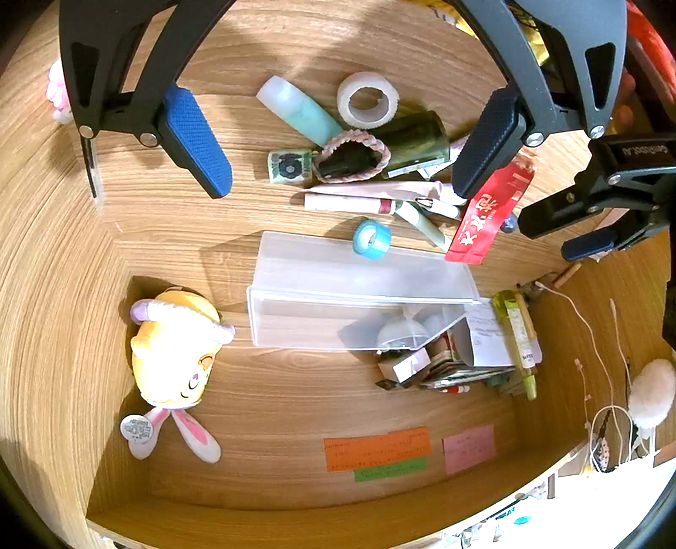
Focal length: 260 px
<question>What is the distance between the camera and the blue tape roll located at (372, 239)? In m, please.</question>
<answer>Roughly 0.258 m.</answer>
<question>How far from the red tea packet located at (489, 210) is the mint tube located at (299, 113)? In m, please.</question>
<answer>It comes to 0.179 m.</answer>
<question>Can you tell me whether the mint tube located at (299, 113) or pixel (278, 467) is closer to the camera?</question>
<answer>That's the mint tube located at (299, 113).</answer>
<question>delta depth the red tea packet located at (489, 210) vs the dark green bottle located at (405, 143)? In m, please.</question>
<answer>0.049 m, approximately.</answer>
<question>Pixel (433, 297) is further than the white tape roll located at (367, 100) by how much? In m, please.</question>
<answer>Roughly 0.106 m.</answer>
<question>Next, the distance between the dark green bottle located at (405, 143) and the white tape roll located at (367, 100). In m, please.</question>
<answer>0.045 m</answer>
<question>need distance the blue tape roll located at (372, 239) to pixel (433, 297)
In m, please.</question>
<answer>Just about 0.090 m.</answer>
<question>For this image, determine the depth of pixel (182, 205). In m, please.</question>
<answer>The camera is 0.220 m from pixel (182, 205).</answer>
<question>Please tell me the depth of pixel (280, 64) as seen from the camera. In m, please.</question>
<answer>About 0.130 m from the camera.</answer>
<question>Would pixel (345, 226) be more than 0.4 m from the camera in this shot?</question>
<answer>no</answer>
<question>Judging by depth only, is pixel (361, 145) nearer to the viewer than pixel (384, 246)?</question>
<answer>yes</answer>
